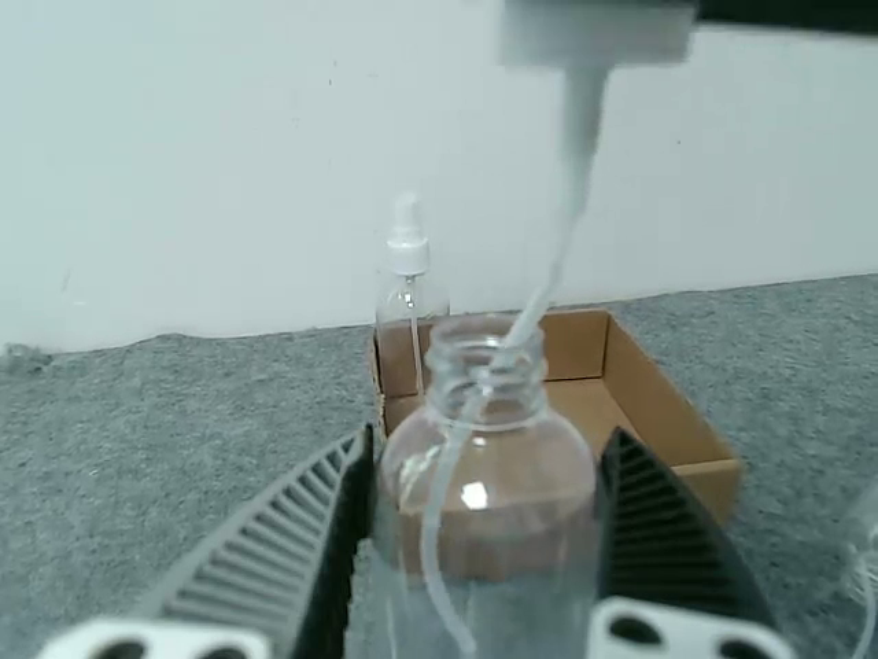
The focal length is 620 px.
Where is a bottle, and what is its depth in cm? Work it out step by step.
Pixel: (519, 532)
Edges: (376, 487), (596, 487)
Span in pixels = 596 − 376 = 220 px
Actual span ≈ 4.2 cm
Depth = focal length × actual span / span in pixels = 620 × 4.2 / 220 = 11.8 cm
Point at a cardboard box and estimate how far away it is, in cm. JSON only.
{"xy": [605, 385], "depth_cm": 47.0}
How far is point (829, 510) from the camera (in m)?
0.355
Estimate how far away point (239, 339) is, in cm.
57.0
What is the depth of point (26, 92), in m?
0.478
